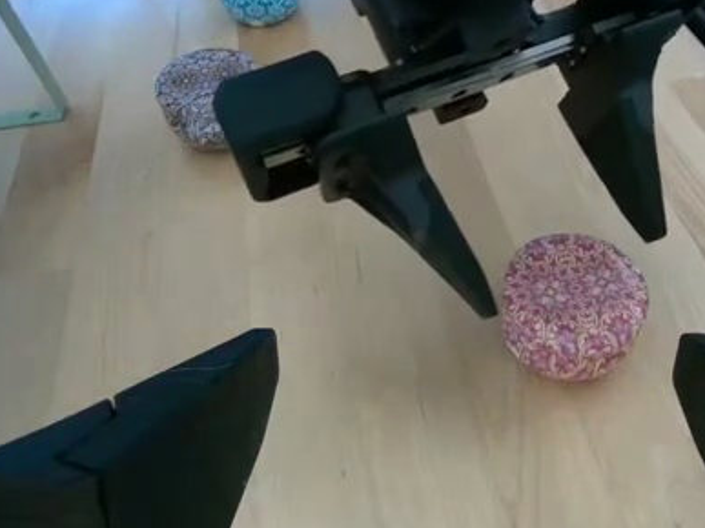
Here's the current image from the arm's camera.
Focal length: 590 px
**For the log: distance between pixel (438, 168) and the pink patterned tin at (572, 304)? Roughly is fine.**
14 cm

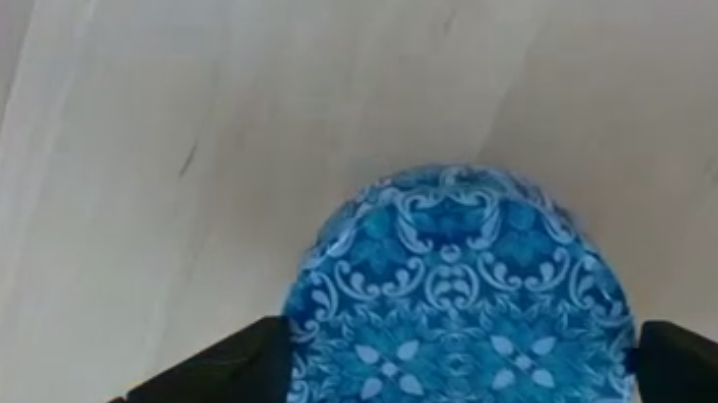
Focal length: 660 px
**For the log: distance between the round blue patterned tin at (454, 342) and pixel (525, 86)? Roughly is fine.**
6 cm

